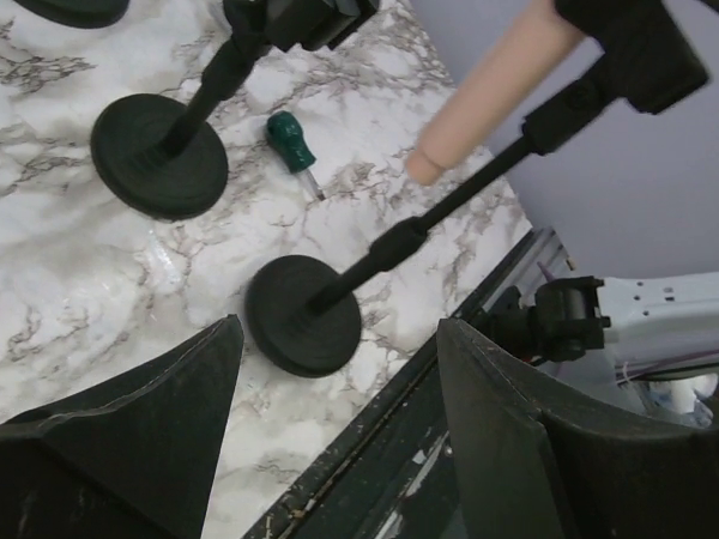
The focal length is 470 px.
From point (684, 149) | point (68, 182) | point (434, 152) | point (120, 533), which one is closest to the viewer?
point (120, 533)

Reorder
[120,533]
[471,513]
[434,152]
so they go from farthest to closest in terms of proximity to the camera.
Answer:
[434,152]
[471,513]
[120,533]

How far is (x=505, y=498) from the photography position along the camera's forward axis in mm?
84

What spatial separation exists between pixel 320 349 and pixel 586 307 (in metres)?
0.303

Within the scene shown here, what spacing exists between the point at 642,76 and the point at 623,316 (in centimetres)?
36.0

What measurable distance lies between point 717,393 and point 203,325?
1.332m

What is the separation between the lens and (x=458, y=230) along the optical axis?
65.1 cm

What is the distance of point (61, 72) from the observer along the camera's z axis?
362 mm

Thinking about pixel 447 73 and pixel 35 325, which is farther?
pixel 447 73

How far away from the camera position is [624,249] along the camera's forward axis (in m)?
0.776

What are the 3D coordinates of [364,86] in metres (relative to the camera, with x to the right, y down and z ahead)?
(0.007, -0.238, 0.611)

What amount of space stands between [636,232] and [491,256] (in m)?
0.268

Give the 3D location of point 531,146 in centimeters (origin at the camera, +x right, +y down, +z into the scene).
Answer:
(8.6, -6.2, 23.5)

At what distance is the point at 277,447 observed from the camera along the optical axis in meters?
0.384

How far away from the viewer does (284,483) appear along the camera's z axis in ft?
1.240

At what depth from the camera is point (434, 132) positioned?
25.7cm

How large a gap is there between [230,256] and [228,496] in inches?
7.52

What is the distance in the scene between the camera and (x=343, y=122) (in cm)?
56.2

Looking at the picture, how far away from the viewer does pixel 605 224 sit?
2.544ft

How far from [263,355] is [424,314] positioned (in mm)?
221

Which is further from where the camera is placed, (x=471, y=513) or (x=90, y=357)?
(x=90, y=357)

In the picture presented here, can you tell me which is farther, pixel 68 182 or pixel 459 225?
pixel 459 225

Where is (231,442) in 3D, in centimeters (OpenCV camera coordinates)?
(-9.8, 13.3, 36.0)
